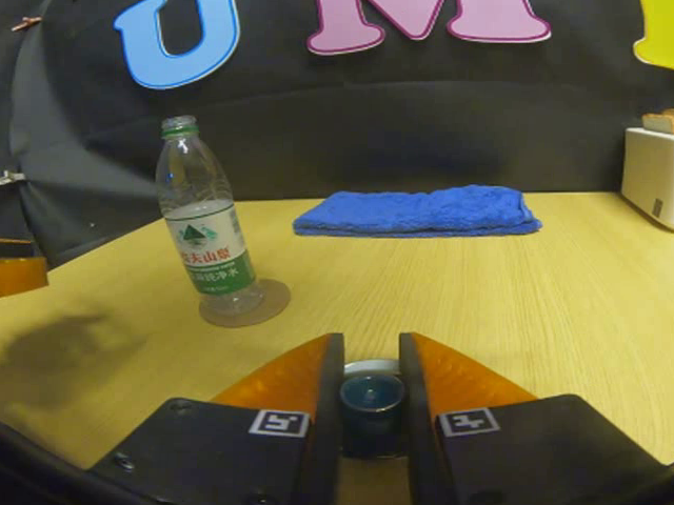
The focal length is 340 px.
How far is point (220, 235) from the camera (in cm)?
27.3
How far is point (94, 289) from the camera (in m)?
0.38
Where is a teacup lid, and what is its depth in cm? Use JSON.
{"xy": [373, 394], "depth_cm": 10.2}
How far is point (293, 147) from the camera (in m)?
0.62
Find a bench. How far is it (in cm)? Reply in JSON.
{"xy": [589, 302], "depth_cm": 25.6}
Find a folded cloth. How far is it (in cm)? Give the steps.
Location: (418, 210)
Endpoints: (300, 216), (528, 209)
Size in the image = √((528 - 300)² + (216 - 209)²) = 228 px
Actual size ≈ 35.3 cm
Depth = focal length × actual size / size in the image = 340 × 35.3 / 228 = 52.6 cm
